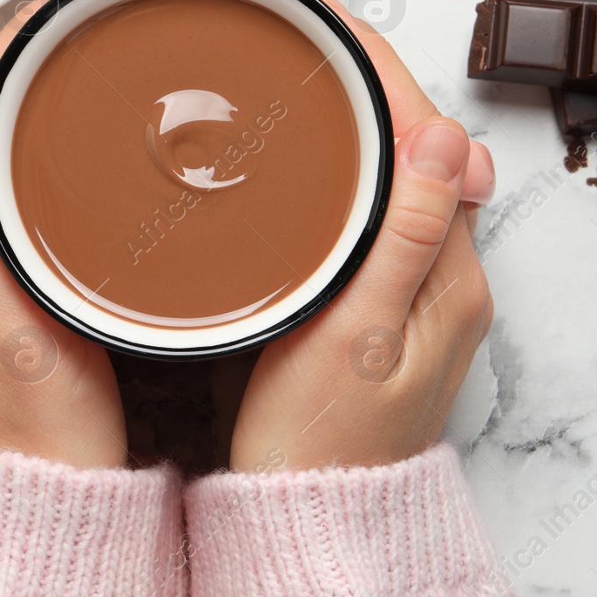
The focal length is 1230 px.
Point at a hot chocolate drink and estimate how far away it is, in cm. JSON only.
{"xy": [186, 158], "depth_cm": 24.1}
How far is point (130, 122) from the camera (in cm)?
24.3
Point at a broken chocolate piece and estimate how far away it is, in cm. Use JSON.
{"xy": [566, 45], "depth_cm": 30.7}
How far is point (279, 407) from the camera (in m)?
0.272
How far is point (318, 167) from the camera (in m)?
0.245
